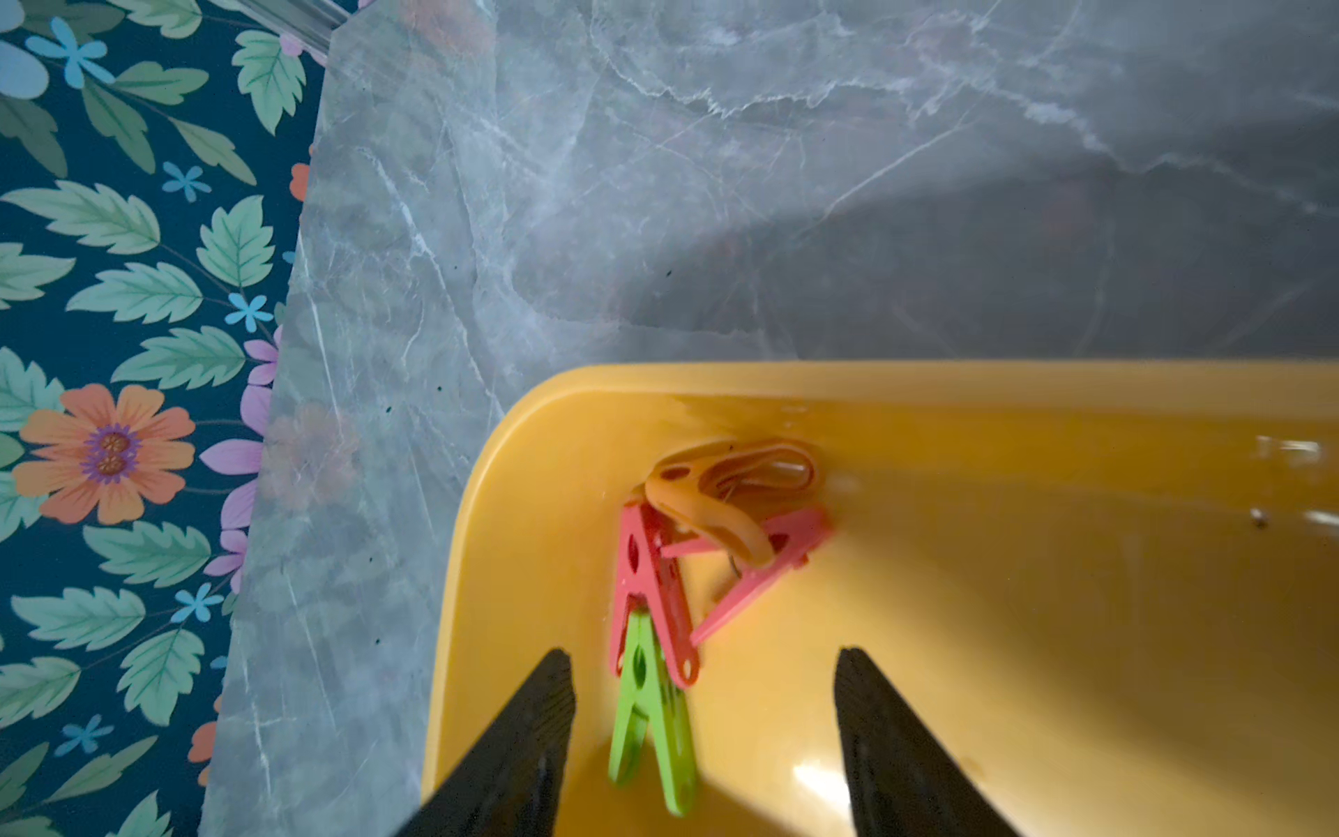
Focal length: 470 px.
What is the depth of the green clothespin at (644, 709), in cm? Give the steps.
Physical span ≈ 2.3 cm
Edges: (617, 706), (688, 714)
Span in pixels = √((688 − 617)² + (714 − 706)²) = 71 px
Depth = focal length × physical span ÷ span in pixels = 470 × 2.3 ÷ 71 = 15.2 cm
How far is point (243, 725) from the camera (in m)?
0.357
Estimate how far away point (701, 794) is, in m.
0.150
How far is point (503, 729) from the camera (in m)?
0.079
